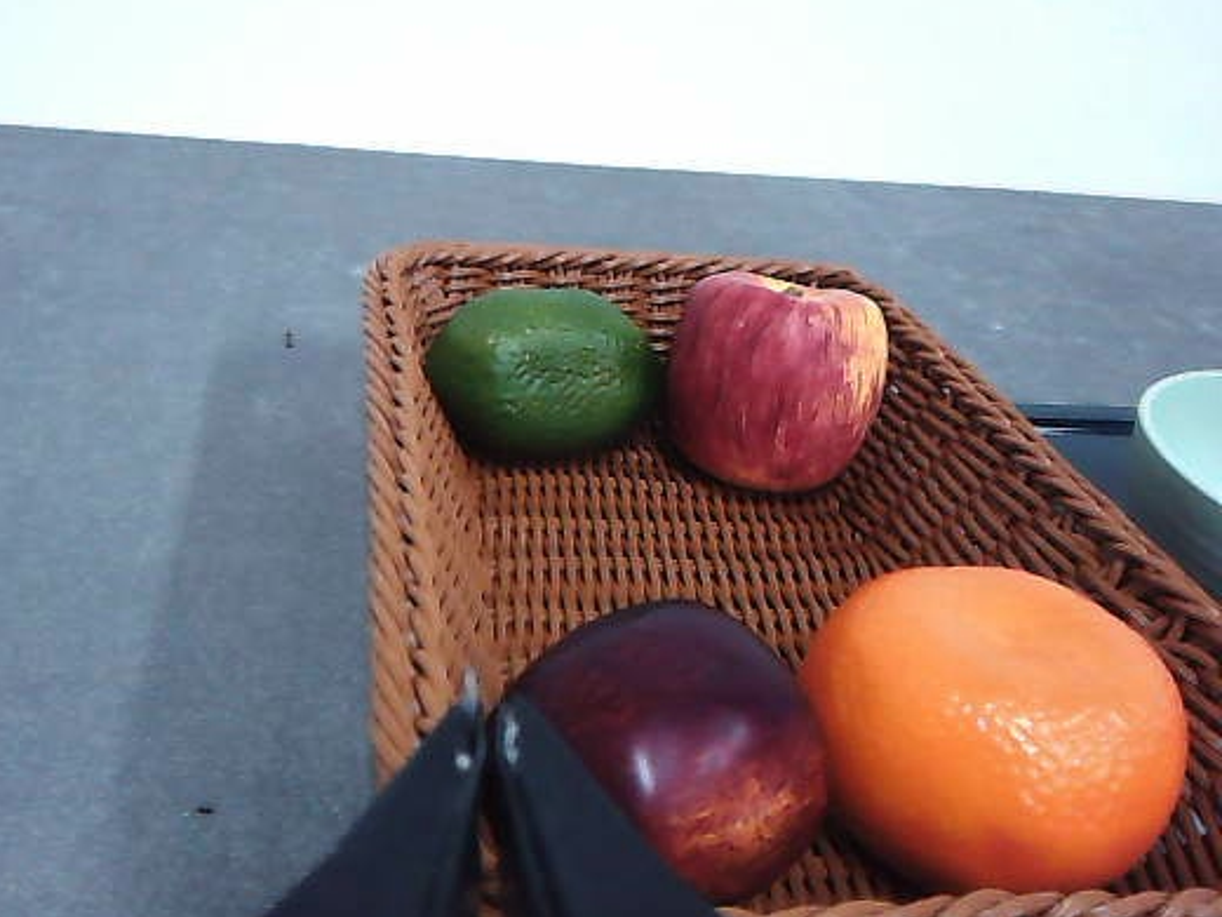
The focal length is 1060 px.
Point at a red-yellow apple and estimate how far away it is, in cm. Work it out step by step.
Location: (776, 360)
Edge pixels: (671, 365), (877, 402)
Apparent size = √((877 - 671)² + (402 - 365)²) = 209 px
Actual size ≈ 6.6 cm
Distance = focal length · actual size / apparent size = 1060 · 6.6 / 209 = 33.5 cm
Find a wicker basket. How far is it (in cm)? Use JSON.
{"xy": [494, 558], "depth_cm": 32.8}
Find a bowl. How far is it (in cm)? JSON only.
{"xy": [1171, 523], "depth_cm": 32.0}
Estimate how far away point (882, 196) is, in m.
0.732
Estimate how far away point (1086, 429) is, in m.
0.456
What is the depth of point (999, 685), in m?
0.212
